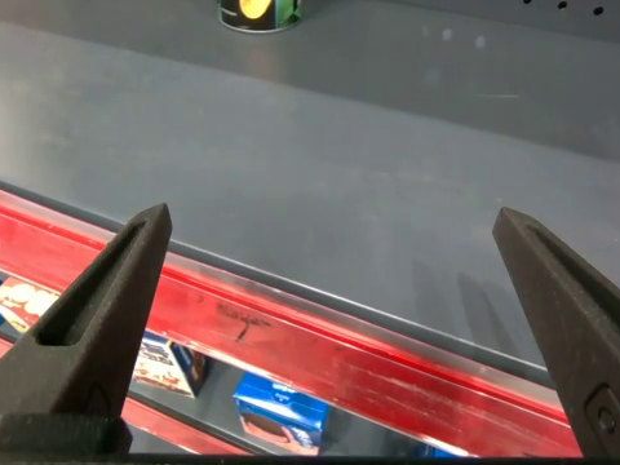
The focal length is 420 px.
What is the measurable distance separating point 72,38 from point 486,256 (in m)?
0.32

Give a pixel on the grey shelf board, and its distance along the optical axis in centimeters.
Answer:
(412, 142), 24.3 centimeters

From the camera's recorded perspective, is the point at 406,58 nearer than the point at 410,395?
No

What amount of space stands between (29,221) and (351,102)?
0.19 m

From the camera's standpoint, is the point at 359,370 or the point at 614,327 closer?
the point at 614,327

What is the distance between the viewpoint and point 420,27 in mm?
329

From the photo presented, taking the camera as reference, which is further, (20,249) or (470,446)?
(20,249)

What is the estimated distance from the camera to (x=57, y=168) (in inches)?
8.72

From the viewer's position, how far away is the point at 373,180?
0.22 meters

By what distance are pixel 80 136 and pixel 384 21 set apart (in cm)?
24.0

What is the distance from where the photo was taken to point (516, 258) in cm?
11.3

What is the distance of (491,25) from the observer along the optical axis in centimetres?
33.6

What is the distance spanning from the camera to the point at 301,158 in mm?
233

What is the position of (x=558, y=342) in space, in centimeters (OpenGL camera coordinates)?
(5.5, -2.4, -9.3)

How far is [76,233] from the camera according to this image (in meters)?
0.20

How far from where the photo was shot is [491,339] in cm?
16.9

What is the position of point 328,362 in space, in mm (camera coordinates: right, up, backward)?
(8, -55, -181)

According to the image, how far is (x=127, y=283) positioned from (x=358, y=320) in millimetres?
105
